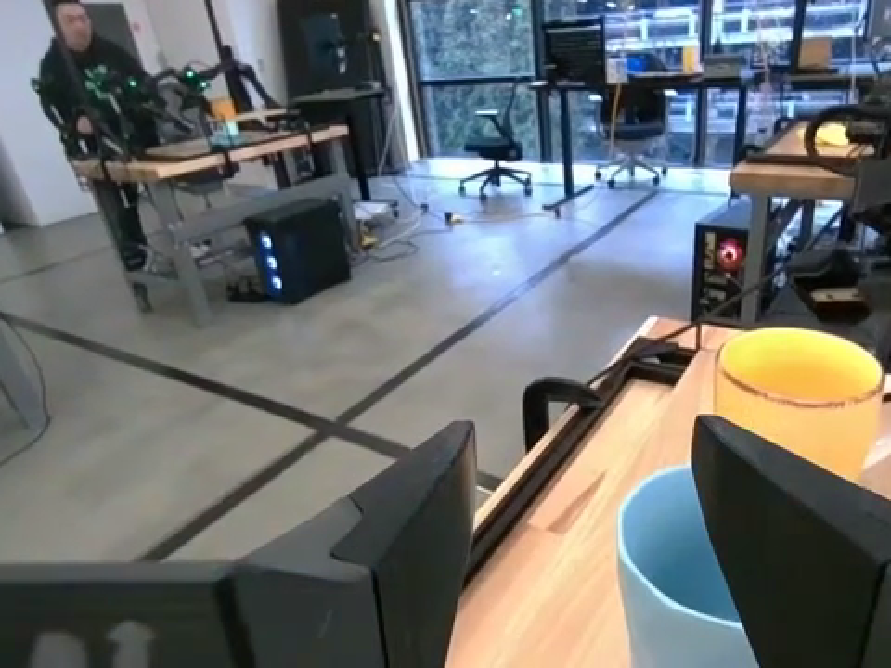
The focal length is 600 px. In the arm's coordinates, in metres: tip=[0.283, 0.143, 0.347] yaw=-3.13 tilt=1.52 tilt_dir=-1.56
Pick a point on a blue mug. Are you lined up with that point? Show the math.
Blue mug: at (678, 576)
Where the gripper would land if lowered straight down: below the image
Offset right in the image ≈ 0.049 m
Offset up in the image ≈ 0.112 m
Image right, in the arm's axes = (cos(yaw), sin(yaw)) = (cos(-3.13), sin(-3.13)) = (-1.000, -0.012)
Image up, in the arm's axes = (-sin(yaw), cos(yaw)) = (0.012, -1.000)
Move = offset right * image right + offset up * image up = 0.049 * (-1.000, -0.012) + 0.112 * (0.012, -1.000) = (-0.048, -0.113) m
Goal = tip + move = (0.283, 0.143) + (-0.048, -0.113) = (0.235, 0.030) m
Distance to move = sqrt((-0.048)^2 + (-0.113)^2) = 0.123 m
Lined up (within 0.02 m)? 0.123 >= 0.02, so no
